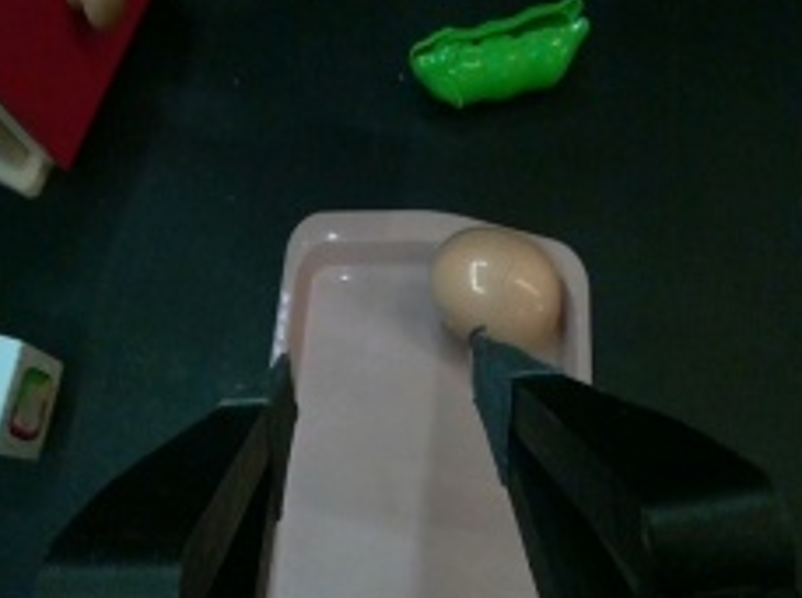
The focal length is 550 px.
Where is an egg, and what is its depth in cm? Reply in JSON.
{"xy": [495, 285], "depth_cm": 24.2}
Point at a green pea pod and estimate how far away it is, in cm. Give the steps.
Position in the image: (502, 54)
Opposite edges: (419, 78), (585, 35)
Span in pixels = sqrt((585 - 419)^2 + (78 - 35)^2) = 171 px
Real span: about 8.9 cm
Distance = focal length * real span / span in pixels = 550 * 8.9 / 171 = 28.6 cm
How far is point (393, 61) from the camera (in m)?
0.32
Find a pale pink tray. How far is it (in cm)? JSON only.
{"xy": [383, 536], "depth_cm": 25.0}
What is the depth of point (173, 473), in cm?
9.0
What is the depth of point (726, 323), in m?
0.27
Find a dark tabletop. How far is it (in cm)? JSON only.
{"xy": [698, 152], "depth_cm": 29.7}
